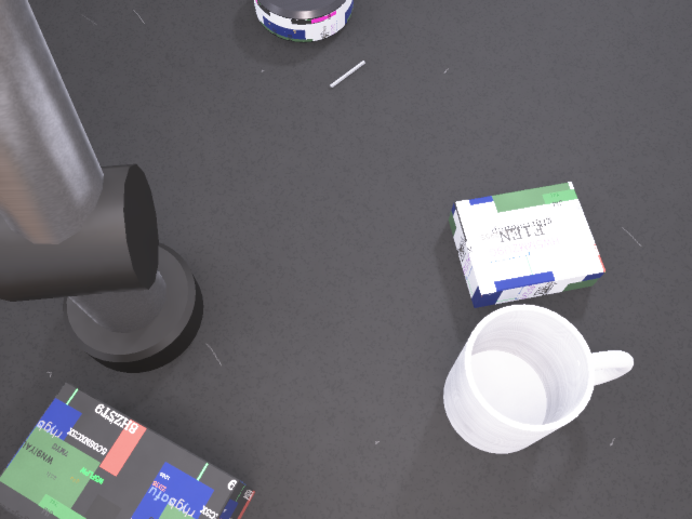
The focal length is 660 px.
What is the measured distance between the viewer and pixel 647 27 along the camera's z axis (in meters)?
0.570

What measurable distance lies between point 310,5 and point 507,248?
25.3cm

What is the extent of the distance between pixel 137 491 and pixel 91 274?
118mm

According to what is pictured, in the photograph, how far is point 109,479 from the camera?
1.152 ft

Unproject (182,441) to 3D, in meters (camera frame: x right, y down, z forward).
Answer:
(-0.106, 0.118, 0.430)

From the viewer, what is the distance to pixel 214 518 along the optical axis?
1.127 ft

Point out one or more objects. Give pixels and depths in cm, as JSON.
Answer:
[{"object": "box", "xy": [524, 244], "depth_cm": 45.5}, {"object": "mug", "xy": [523, 378], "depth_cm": 44.2}]

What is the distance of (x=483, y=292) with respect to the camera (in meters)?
0.441

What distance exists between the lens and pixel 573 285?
46.4cm

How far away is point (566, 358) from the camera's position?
15.41 inches

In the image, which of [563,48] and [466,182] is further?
[563,48]

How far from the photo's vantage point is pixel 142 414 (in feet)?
1.432

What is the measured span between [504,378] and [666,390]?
0.109m

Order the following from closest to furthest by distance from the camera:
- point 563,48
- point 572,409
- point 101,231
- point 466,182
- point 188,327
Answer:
1. point 101,231
2. point 572,409
3. point 188,327
4. point 466,182
5. point 563,48

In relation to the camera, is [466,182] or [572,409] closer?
[572,409]

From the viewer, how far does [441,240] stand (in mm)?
488

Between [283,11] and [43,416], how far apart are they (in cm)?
35.2

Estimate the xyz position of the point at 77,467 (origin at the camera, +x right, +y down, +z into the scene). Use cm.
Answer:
(-14.3, 11.1, 35.4)
